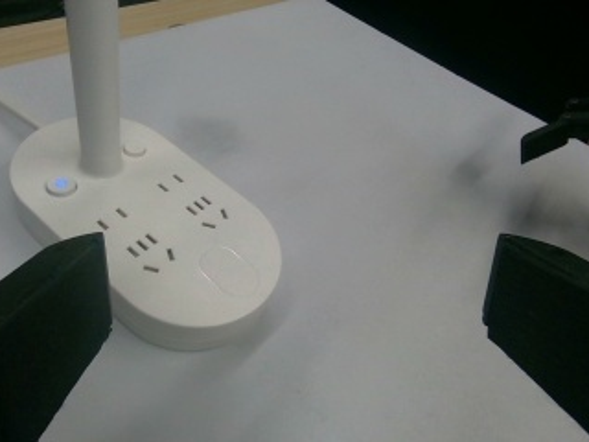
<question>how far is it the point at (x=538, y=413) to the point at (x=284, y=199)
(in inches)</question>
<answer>Around 8.3 inches.</answer>
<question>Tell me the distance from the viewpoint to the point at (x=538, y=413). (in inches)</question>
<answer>The camera is 10.0 inches from the point at (x=538, y=413).</answer>
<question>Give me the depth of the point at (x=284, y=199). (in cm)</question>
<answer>It's roughly 30.7 centimetres from the lens.</answer>
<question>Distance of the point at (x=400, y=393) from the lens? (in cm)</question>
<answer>It's 23.4 centimetres away.</answer>
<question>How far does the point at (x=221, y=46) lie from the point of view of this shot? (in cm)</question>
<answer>It's about 42.7 centimetres away.</answer>
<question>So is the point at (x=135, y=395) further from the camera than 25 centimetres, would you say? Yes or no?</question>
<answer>No</answer>
